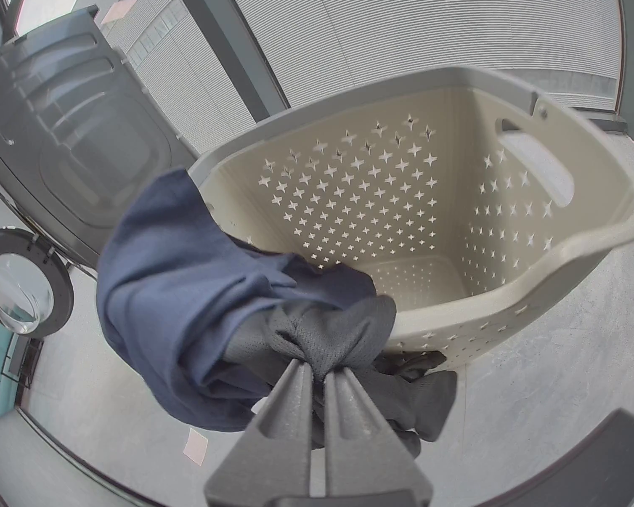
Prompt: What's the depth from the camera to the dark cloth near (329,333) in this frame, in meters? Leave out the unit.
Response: 0.086

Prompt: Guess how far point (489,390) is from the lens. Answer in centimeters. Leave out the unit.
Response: 26.1

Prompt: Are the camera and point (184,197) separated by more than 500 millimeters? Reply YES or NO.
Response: NO

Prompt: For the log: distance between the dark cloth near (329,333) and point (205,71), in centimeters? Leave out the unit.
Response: 101.2

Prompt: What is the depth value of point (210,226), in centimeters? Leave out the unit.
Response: 23.1

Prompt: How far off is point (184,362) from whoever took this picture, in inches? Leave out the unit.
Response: 4.0

